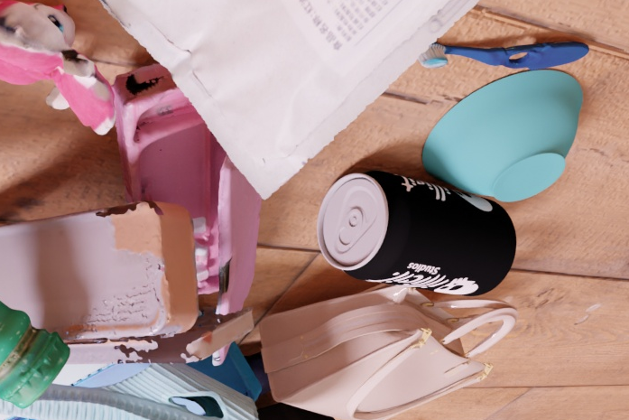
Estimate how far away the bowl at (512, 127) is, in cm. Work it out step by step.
Edges: (428, 135), (575, 135)
Real span parallel to the image plane ≈ 10.7 cm
Span in pixels = 575 - 428 = 147 px
Focal length ≈ 830 px
Depth = focal length × real span / span in pixels = 830 × 10.7 / 147 = 60.4 cm
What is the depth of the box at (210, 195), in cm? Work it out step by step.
Edges: (111, 87), (252, 283)
Real span parallel to the image plane ≈ 15.6 cm
Span in pixels = √((252 - 111)² + (283 - 87)²) = 241 px
Depth = focal length × real span / span in pixels = 830 × 15.6 / 241 = 53.7 cm
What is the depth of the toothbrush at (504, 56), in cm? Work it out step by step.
Edges: (420, 57), (584, 56)
Real span parallel to the image plane ≈ 10.5 cm
Span in pixels = √((584 - 420)² + (57 - 56)²) = 164 px
Depth = focal length × real span / span in pixels = 830 × 10.5 / 164 = 53.1 cm
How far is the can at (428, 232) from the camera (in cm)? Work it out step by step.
Edges: (319, 213), (514, 257)
Real span parallel to the image plane ≈ 15.2 cm
Span in pixels = √((514 - 319)² + (257 - 213)²) = 200 px
Depth = focal length × real span / span in pixels = 830 × 15.2 / 200 = 63.1 cm
